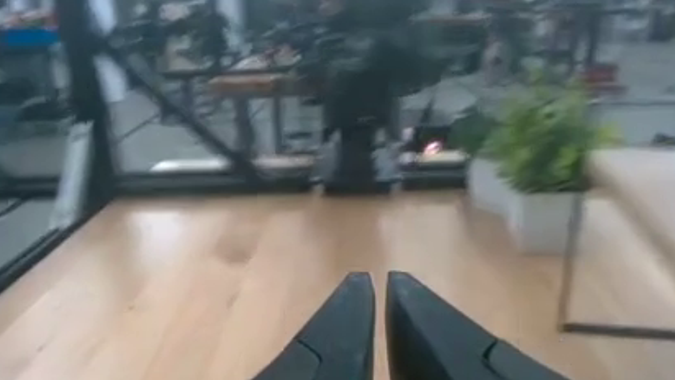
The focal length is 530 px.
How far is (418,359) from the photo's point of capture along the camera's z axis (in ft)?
0.27

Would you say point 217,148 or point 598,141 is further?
point 217,148

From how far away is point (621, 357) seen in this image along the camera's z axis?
376 mm

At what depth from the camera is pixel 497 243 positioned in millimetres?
564

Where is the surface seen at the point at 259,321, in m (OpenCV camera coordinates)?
(-0.065, 0.111, 0.441)

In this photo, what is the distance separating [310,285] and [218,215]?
226mm

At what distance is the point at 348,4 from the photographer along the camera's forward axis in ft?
1.96

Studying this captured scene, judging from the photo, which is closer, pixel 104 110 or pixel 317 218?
pixel 317 218

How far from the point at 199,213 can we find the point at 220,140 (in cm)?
11.0

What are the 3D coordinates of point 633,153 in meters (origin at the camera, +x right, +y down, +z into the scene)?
(0.193, -0.024, 0.345)

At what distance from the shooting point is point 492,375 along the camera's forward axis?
6.4 centimetres

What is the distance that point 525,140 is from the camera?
1.652 ft

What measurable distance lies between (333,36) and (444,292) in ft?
1.03

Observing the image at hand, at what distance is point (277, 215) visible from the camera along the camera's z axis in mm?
667

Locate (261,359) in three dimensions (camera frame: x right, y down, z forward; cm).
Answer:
(-5.7, 12.7, 39.2)

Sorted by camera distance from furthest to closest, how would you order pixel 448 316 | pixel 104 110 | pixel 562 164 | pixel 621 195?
1. pixel 104 110
2. pixel 562 164
3. pixel 621 195
4. pixel 448 316

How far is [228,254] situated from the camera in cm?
56.4

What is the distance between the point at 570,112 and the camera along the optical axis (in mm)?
503

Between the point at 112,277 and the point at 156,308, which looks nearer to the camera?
the point at 156,308

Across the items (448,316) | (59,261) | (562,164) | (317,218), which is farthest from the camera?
(317,218)

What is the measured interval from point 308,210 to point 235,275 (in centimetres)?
18.3

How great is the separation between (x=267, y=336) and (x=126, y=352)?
109 millimetres

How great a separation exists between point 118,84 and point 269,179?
0.774 feet
